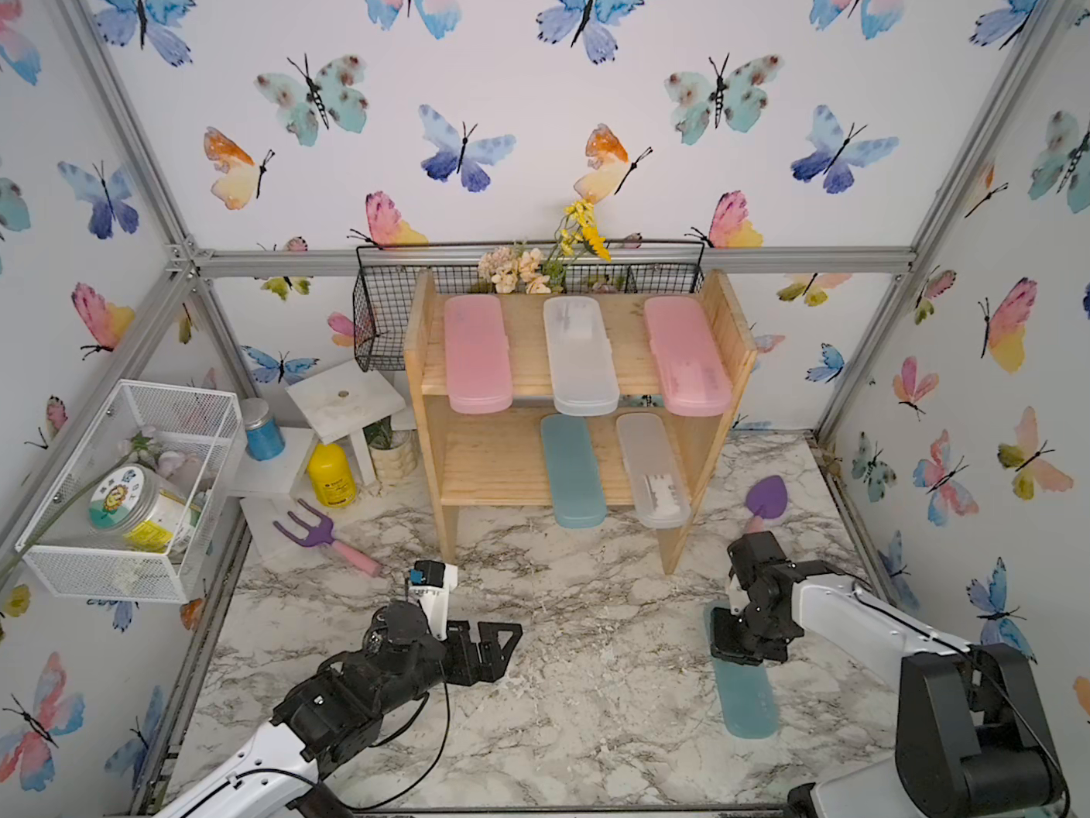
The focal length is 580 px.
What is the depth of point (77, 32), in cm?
71.3
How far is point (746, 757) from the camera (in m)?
0.84
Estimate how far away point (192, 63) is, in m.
0.77
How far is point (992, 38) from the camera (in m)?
0.75
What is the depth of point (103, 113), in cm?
77.6
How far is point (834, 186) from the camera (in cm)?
89.5
